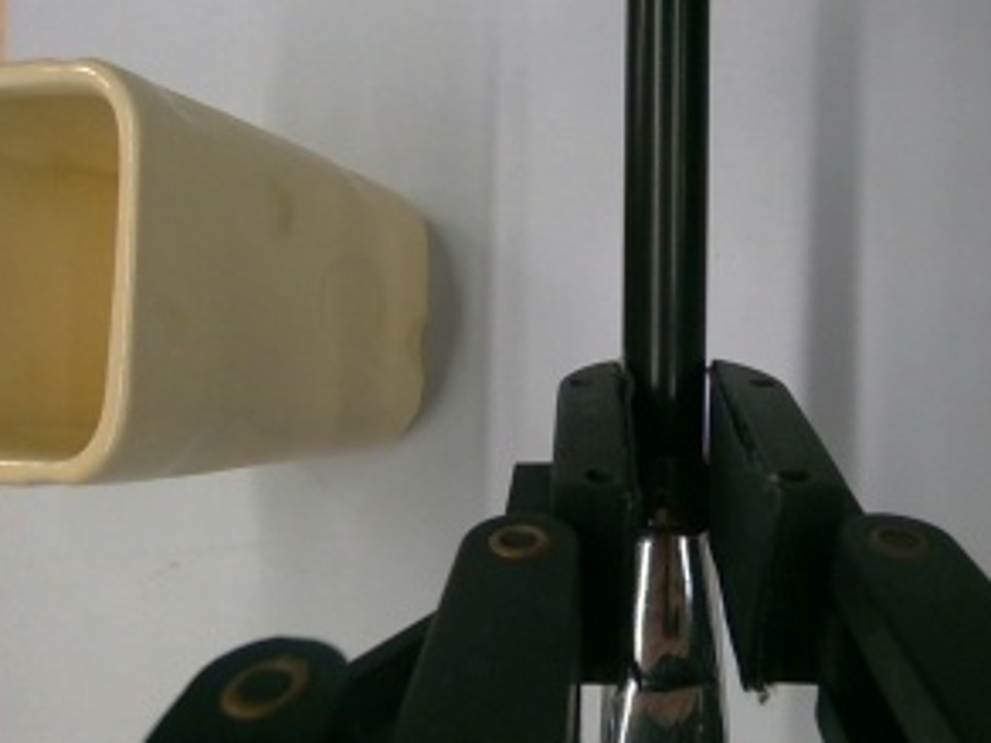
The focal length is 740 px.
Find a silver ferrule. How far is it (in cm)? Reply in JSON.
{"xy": [663, 717], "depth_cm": 8.6}
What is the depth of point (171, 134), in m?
0.139
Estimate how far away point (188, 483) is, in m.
0.271
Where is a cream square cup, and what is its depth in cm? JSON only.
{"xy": [147, 279], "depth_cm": 13.4}
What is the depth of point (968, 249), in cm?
18.7
